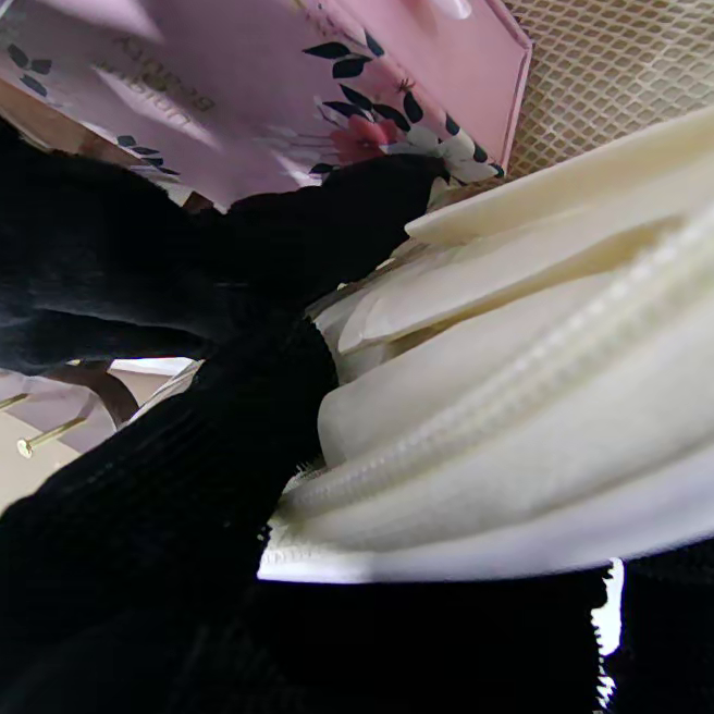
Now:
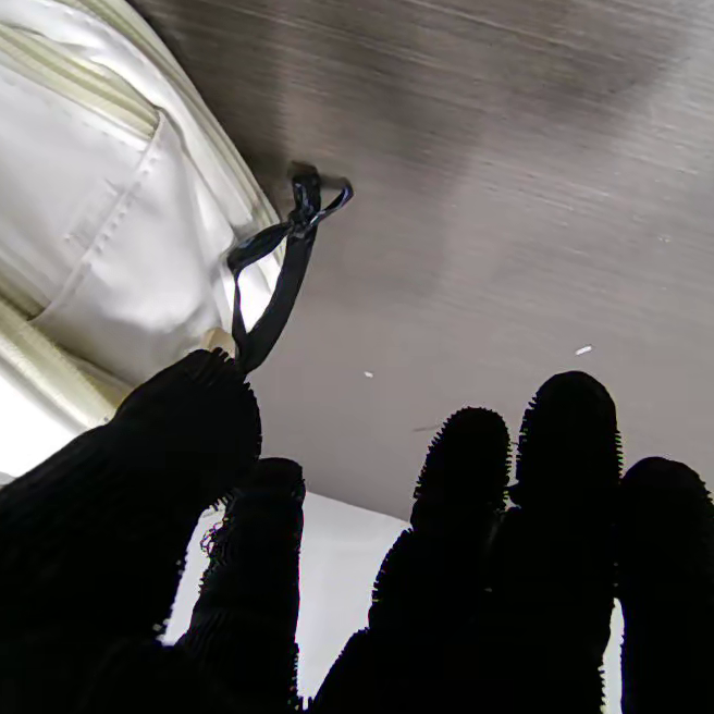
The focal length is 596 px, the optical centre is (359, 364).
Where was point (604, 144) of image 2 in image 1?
out of view
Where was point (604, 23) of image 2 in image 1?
out of view
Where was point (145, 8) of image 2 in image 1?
out of view
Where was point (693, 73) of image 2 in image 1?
out of view
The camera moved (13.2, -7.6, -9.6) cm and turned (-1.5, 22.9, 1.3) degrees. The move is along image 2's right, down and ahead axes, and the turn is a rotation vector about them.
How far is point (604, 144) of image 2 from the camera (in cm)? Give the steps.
In image 1: out of view, so can't triangulate
Estimated depth: about 15.3 cm
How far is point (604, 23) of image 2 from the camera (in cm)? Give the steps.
In image 1: out of view, so can't triangulate
Estimated depth: about 12.7 cm
